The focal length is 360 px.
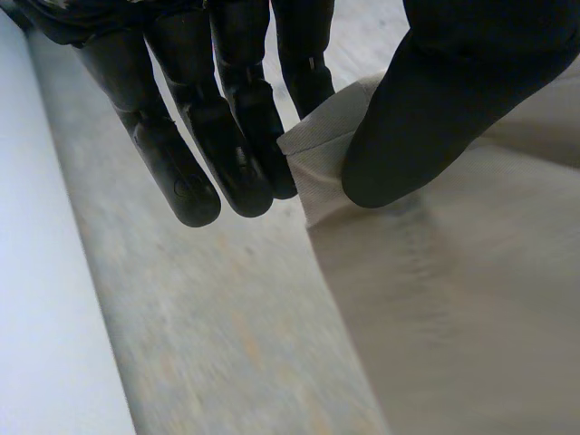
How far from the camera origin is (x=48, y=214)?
0.658 meters

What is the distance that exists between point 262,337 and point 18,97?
736mm

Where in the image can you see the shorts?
(435, 290)

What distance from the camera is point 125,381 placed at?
60.8 centimetres

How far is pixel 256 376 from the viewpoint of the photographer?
57.1 centimetres

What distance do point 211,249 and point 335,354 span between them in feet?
0.972

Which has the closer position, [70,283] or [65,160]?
[70,283]

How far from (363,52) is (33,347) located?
2.707 ft

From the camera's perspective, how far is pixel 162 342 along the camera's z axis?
0.625 m

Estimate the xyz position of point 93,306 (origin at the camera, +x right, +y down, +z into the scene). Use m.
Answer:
(-0.361, 0.158, 0.647)

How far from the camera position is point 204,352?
60.2 cm

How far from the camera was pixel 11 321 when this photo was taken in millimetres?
460

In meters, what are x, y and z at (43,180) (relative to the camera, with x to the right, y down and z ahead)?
(-0.488, -0.079, 0.697)

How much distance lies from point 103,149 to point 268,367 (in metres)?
0.625

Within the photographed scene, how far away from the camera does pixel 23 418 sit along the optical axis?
0.414m

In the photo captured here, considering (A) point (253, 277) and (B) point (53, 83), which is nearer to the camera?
(A) point (253, 277)

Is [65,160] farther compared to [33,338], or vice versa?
[65,160]

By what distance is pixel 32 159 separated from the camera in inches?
27.42
